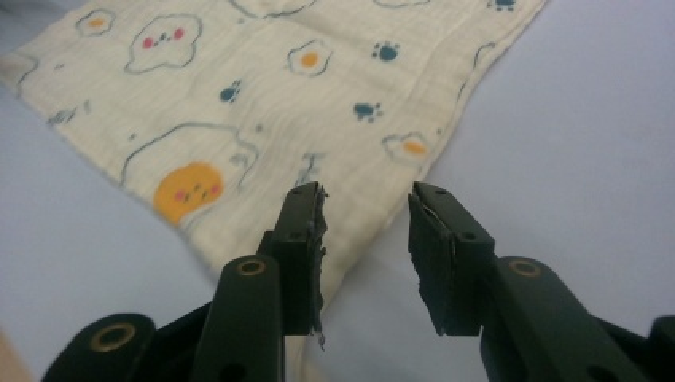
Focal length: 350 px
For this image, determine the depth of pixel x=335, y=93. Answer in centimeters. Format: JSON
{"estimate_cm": 19.3}

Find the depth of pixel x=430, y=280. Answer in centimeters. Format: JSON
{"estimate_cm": 8.3}

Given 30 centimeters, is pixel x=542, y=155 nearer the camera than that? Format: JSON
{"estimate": true}

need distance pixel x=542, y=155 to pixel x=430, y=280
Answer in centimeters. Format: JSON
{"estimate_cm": 11.4}

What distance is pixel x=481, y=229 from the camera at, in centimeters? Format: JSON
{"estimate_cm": 7.6}

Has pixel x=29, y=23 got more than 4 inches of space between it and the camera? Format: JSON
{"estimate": true}

